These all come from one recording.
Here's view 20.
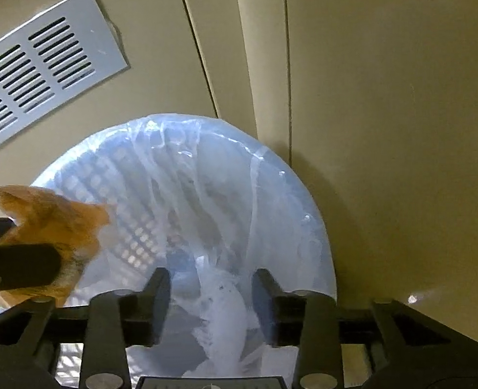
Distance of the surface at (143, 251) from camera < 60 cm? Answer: yep
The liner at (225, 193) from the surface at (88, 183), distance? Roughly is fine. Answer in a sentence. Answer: Taking depth into account, the liner at (225, 193) and the surface at (88, 183) are 12 cm apart.
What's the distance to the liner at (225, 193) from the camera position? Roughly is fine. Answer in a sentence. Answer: In this image, the depth of the liner at (225, 193) is roughly 29 cm.
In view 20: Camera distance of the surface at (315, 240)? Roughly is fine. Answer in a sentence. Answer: The image puts the surface at (315, 240) at a depth of 21 cm.
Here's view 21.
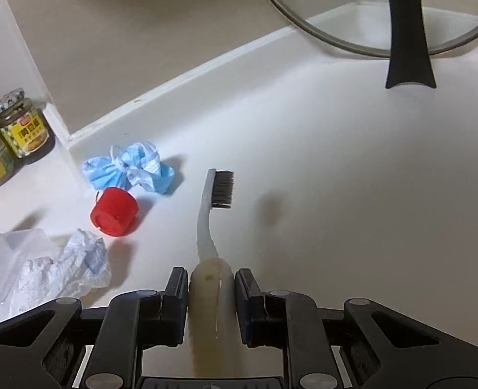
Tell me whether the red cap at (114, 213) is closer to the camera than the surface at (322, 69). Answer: yep
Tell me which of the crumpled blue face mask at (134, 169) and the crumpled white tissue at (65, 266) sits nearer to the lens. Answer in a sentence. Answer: Of the crumpled blue face mask at (134, 169) and the crumpled white tissue at (65, 266), the lower depth value goes to the crumpled white tissue.
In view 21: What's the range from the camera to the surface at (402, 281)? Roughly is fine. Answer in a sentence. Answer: Looking through the camera, the surface at (402, 281) is about 20 cm away.
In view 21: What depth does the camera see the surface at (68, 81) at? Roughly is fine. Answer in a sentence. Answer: Along the camera's viewing axis, the surface at (68, 81) is 32 cm out.
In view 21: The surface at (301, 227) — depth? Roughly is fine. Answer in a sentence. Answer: The z-distance from the camera to the surface at (301, 227) is 25 cm.
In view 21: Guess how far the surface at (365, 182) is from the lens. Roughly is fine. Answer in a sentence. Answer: Relative to the camera, the surface at (365, 182) sits at a depth of 27 cm.
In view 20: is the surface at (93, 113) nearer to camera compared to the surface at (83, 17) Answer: nope
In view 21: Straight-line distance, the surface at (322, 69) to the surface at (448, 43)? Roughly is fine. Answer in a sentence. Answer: The estimated distance from the surface at (448, 43) to the surface at (322, 69) is 18 cm.
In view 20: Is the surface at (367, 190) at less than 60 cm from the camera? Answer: yep
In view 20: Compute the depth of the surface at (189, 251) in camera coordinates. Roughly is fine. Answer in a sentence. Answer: The surface at (189, 251) has a depth from the camera of 38 cm.
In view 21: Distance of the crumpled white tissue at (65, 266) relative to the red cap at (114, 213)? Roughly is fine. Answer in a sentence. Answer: The direct distance between the red cap at (114, 213) and the crumpled white tissue at (65, 266) works out to 7 cm.
